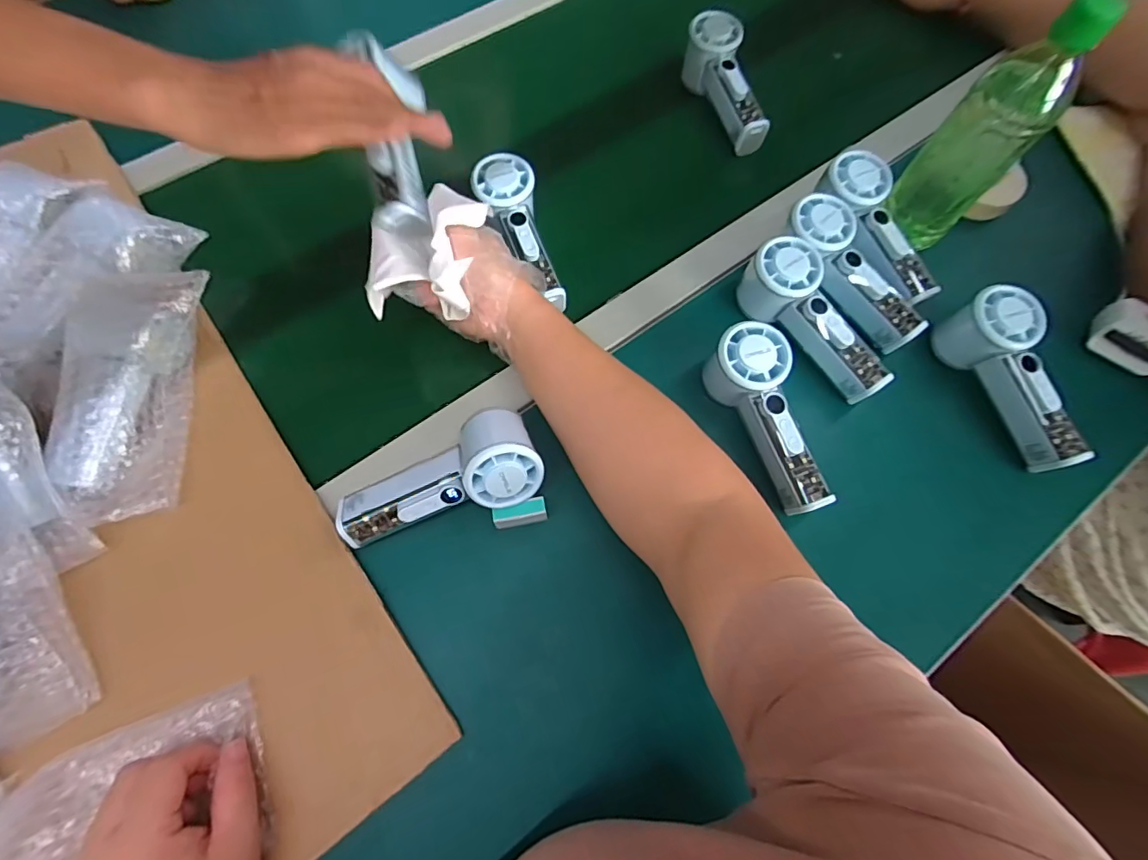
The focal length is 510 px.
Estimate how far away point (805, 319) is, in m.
0.42
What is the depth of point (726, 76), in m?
0.53
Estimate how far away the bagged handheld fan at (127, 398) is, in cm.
41.0
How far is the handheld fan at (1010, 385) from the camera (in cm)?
44.3
